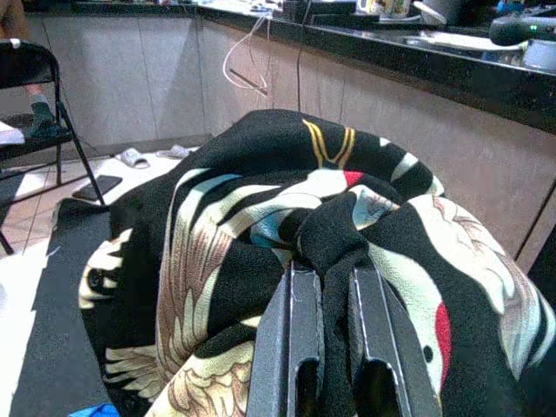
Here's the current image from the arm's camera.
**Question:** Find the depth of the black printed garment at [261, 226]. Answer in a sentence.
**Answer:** Seen from the camera, the black printed garment at [261, 226] lies at a depth of 105 mm.

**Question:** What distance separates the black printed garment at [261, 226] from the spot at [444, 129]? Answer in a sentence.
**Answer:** The spot at [444, 129] lies at a distance from the black printed garment at [261, 226] of about 577 mm.

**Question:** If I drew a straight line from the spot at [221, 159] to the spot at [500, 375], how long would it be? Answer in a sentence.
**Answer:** In the real scene, the spot at [221, 159] and the spot at [500, 375] are separated by 96 mm, point to point.

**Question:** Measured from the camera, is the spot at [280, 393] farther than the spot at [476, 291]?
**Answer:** no

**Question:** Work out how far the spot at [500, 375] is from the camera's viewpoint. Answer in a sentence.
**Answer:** The camera's distance to the spot at [500, 375] comes out to 87 mm.

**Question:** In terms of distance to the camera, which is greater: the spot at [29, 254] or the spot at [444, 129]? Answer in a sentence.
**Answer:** Of the two, the spot at [29, 254] and the spot at [444, 129], the farther is the spot at [29, 254].

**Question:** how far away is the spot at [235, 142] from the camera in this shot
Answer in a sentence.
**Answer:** From where the picture was taken, the spot at [235, 142] is about 114 mm away.

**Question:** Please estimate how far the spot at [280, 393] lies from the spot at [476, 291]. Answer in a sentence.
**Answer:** The actual distance between the spot at [280, 393] and the spot at [476, 291] is close to 62 mm.

